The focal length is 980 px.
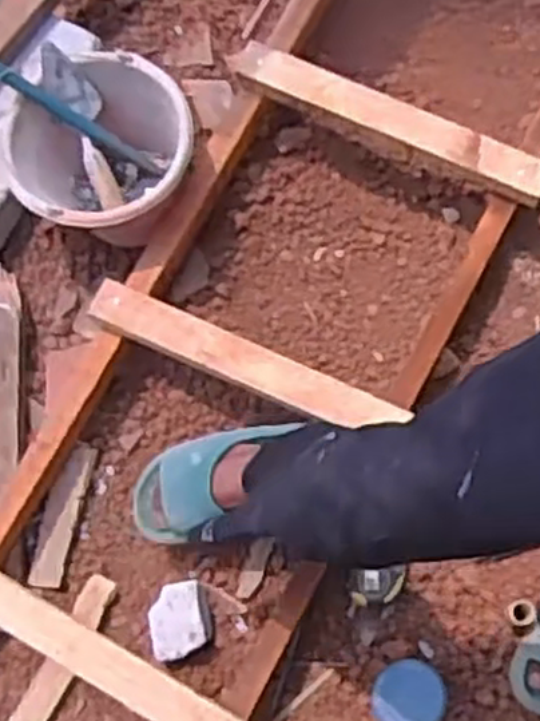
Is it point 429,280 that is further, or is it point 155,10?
point 155,10

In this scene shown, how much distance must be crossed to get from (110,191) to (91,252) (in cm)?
9.8

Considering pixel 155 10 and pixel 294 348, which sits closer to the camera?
pixel 294 348

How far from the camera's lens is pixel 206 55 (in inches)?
63.54

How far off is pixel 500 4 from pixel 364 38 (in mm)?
225

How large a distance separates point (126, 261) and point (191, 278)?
0.122 m

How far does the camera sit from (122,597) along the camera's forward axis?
138.4 cm

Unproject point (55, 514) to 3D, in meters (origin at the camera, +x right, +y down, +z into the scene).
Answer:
(-0.302, 0.221, 1.406)

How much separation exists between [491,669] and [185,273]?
71.8 centimetres

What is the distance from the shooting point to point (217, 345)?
4.366ft

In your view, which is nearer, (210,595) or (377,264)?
(210,595)

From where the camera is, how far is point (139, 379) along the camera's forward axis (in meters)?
1.458

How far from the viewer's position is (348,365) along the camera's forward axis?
1453mm

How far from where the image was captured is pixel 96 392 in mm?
1444

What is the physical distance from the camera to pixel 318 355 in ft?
4.794

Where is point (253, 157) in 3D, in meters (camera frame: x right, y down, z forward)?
(-0.022, -0.306, 1.553)

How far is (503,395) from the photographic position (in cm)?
58.6

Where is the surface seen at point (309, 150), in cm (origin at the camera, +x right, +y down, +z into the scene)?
(6.4, -31.5, 154.1)

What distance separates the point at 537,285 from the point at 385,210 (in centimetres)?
25.8

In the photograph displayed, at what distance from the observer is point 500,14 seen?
1.601 metres

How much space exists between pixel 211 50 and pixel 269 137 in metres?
0.180
